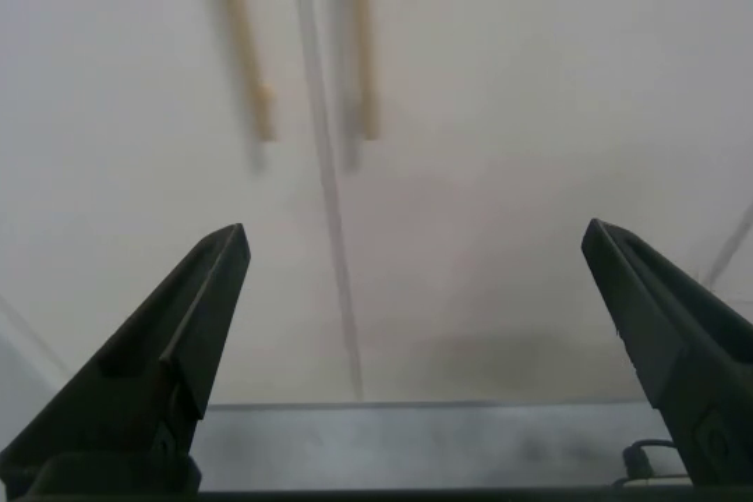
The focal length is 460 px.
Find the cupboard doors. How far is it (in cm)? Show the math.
Pixel: (498, 208)
Edges: (340, 200), (752, 200)
Span in pixels = 752 - 340 = 412 px
Physical span: about 39.6 cm
Distance from the camera = focal length * physical span / span in pixels = 460 * 39.6 / 412 = 44.2 cm
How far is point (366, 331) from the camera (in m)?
0.580
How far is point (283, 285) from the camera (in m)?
0.516
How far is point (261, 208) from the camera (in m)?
0.435
